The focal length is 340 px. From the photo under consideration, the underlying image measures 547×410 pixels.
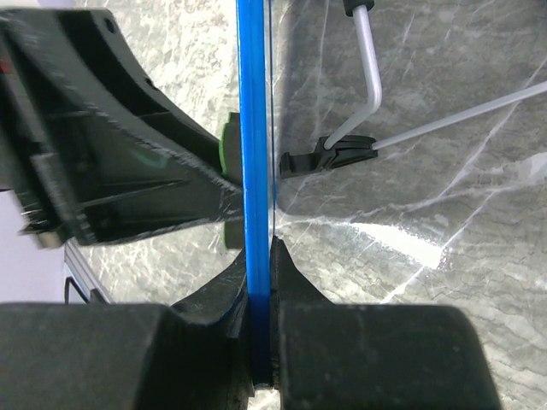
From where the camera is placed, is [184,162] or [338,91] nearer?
[184,162]

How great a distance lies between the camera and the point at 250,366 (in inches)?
3.38

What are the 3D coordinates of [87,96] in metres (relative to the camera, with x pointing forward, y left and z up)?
(0.131, 0.076, 0.042)

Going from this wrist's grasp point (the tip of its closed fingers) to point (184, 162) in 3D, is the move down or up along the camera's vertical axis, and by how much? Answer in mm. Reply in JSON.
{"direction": "up", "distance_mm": 37}

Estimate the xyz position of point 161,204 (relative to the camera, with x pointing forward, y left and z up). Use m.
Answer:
(0.164, 0.058, -0.001)

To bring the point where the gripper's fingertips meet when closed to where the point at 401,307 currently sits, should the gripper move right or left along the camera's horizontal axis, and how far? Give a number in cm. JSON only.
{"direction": "right", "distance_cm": 1.8}

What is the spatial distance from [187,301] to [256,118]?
46mm

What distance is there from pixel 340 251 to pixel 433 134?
0.347 feet

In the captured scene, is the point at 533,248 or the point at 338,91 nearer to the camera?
the point at 533,248

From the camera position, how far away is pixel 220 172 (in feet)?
0.528

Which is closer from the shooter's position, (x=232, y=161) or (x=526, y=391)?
(x=232, y=161)

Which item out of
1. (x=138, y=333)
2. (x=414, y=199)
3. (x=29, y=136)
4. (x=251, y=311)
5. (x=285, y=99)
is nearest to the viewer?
(x=138, y=333)

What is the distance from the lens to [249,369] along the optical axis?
0.276ft

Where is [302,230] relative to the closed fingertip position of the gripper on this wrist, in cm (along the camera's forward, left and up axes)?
(13.0, -2.3, -0.4)

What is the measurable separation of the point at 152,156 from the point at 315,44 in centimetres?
16.3

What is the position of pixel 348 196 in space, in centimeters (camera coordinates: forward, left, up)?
(24.5, -5.0, 0.5)

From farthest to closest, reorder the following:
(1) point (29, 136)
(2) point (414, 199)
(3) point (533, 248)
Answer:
1. (2) point (414, 199)
2. (3) point (533, 248)
3. (1) point (29, 136)

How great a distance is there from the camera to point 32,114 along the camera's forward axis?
0.417 ft

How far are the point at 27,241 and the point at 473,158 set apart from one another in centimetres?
86.4

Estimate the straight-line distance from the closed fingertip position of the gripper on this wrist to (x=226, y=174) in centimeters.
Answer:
4.0

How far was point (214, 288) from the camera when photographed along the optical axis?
0.292ft

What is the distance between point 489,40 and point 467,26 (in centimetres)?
1.5

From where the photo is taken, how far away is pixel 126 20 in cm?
45.9

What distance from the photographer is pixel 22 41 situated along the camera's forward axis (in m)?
0.117

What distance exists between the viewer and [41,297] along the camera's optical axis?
0.807m

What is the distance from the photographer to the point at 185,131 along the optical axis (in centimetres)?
17.6

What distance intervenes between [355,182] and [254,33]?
18.1 cm
